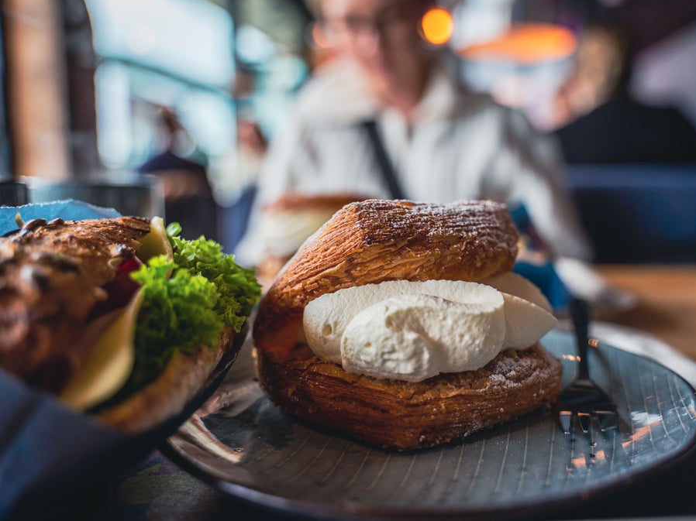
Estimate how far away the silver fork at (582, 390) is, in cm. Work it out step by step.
Edges: (570, 298), (607, 434)
Actual size ≈ 5.7 cm
Apparent size = √((607 - 570)² + (434 - 298)²) = 141 px
Focal length ≈ 700 px
Distance from the camera = focal length · actual size / apparent size = 700 · 5.7 / 141 = 28.3 cm
